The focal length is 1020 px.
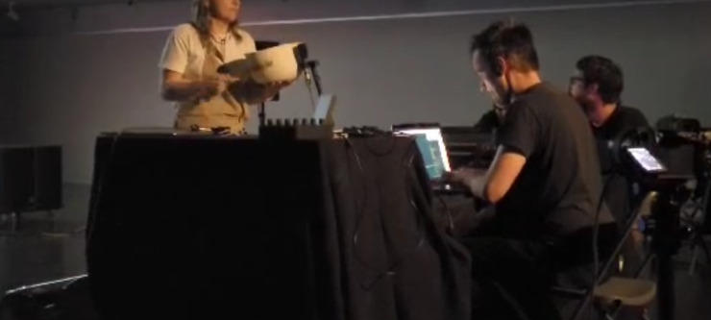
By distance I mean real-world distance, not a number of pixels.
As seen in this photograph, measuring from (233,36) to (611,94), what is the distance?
1.74 m

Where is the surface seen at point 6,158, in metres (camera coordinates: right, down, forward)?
(-2.82, -0.02, 8.36)

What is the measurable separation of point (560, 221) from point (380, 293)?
3.23 ft

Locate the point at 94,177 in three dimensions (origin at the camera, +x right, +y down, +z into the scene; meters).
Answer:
(-0.67, 0.04, 2.66)

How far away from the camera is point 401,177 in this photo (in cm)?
264

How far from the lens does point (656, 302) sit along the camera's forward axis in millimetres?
2354

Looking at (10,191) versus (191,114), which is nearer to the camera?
(191,114)

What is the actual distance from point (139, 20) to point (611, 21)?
18.6 feet

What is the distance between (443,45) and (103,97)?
476 centimetres

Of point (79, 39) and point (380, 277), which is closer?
point (380, 277)

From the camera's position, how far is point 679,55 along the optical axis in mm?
8550

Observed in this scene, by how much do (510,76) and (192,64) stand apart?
113 centimetres

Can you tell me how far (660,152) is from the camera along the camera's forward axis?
2992 millimetres

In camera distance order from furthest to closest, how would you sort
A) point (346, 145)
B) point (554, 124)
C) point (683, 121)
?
point (683, 121), point (554, 124), point (346, 145)

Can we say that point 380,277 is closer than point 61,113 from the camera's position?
Yes

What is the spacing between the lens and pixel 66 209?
10403 mm

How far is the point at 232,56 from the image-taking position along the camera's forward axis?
3726mm

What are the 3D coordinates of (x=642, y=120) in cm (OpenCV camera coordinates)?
(126, -17, 446)

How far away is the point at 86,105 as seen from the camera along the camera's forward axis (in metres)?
12.8

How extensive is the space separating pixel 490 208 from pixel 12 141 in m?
11.4

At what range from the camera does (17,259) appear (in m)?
6.77

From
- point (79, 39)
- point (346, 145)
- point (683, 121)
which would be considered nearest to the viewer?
point (346, 145)

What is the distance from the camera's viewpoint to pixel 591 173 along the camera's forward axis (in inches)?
131
